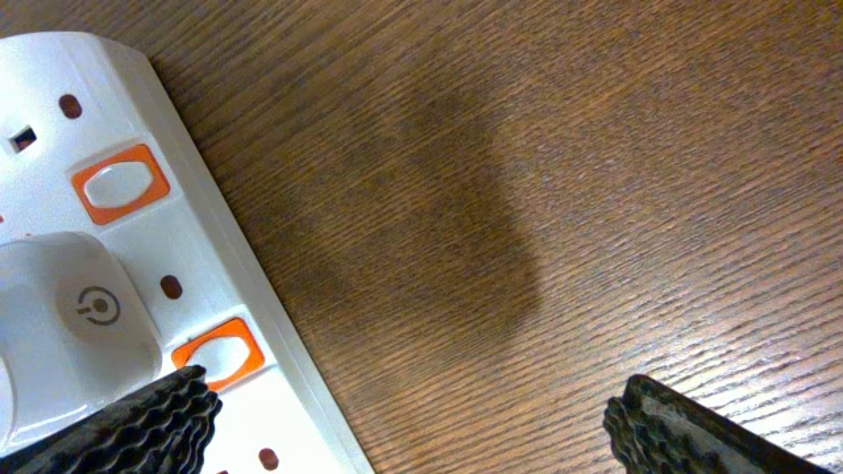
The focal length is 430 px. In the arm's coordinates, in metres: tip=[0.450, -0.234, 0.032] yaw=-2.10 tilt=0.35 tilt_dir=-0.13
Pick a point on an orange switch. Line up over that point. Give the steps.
Orange switch: pixel (212, 350)
Where the gripper would land: (435, 334)
Gap right in the picture ≈ -0.059 m
Gap up in the picture ≈ 0.000 m
Picture right, in the arm's axes = (cos(yaw), sin(yaw)) = (cos(-2.10), sin(-2.10)) = (-0.505, -0.863)
Picture up, in the arm's axes = (-sin(yaw), cos(yaw)) = (0.863, -0.505)
Move = gap right · picture right + gap up · picture up = -0.059 · (-0.505, -0.863) + 0.000 · (0.863, -0.505) = (0.030, 0.051) m
Goal = tip + move = (0.450, -0.234) + (0.030, 0.051) = (0.480, -0.183) m
Distance to move = √(0.030² + 0.051²) = 0.059 m
Lined up before the move (within 0.02 m)? 0.059 ≥ 0.02, so no
